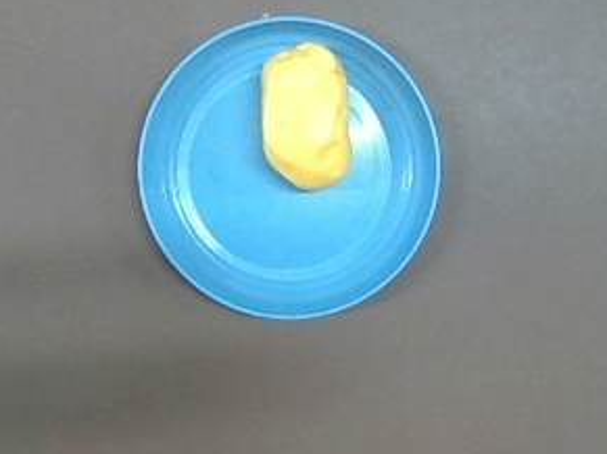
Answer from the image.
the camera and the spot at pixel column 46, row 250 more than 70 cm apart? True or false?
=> False
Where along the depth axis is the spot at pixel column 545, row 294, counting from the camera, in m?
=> ~0.553 m
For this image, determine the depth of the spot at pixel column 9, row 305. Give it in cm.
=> ~56.1 cm
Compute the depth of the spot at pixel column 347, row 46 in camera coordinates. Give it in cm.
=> ~53.3 cm
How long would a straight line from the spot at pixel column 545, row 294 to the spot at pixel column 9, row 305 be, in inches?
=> ~14.6 in
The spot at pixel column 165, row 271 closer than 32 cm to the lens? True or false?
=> False
